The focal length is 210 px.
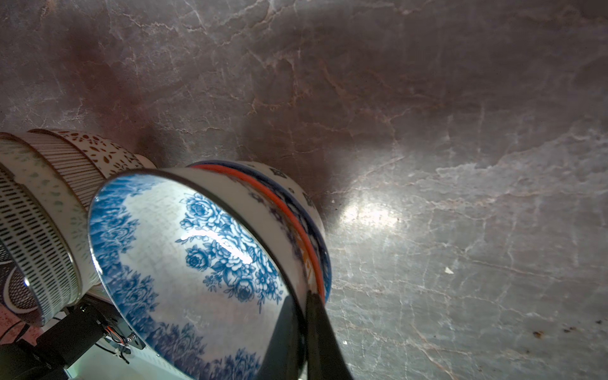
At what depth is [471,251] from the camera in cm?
14.5

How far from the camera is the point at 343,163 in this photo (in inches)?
5.89

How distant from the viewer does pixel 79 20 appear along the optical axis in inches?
6.85

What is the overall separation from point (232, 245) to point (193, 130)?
0.326 ft

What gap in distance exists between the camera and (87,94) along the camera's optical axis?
20.1cm

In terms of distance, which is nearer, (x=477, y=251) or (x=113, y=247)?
(x=113, y=247)

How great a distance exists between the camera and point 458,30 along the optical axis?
0.353 ft

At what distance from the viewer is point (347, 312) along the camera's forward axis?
200 millimetres

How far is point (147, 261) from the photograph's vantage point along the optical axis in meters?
0.128

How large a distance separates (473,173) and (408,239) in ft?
0.189

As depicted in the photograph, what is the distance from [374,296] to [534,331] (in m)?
0.108

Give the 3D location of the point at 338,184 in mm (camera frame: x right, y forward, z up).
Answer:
(28, 156, 1)

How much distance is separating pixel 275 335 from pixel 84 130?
0.280m

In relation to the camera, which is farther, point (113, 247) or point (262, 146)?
point (262, 146)

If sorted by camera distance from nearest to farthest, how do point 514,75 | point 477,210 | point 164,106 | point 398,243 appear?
point 514,75
point 477,210
point 398,243
point 164,106

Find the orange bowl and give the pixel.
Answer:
(296, 224)

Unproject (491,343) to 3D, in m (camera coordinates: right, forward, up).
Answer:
(0.149, 0.166, -0.114)

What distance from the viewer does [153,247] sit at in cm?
12.8
